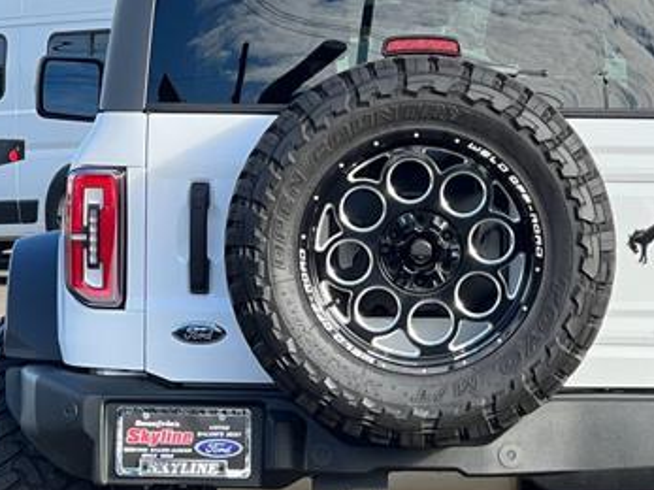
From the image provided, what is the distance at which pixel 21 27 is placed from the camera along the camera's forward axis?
73.6ft

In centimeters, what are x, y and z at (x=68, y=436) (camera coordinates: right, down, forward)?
(-64, 48, 575)

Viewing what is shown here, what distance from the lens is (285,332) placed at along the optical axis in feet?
17.9

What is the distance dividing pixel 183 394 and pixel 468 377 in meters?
0.76

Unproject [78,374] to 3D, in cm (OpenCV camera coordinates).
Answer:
(-64, 33, 595)

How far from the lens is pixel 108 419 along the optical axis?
5.73 m

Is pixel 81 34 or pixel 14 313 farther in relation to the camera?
pixel 81 34

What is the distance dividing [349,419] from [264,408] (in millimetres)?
320

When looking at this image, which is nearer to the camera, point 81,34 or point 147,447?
point 147,447

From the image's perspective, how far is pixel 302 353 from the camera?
544 centimetres

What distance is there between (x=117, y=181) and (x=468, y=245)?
0.95m

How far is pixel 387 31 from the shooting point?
6.05 m

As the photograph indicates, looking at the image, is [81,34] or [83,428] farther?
[81,34]

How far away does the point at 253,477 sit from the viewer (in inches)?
224

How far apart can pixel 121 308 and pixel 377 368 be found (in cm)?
78

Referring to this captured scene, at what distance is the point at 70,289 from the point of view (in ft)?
19.6

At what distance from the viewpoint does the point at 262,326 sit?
18.0ft

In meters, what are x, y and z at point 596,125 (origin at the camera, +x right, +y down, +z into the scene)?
(0.69, -0.30, 5.86)

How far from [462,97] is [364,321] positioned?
1.94ft

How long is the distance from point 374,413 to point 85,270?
0.95m

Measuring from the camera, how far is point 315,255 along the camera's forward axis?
5531 mm
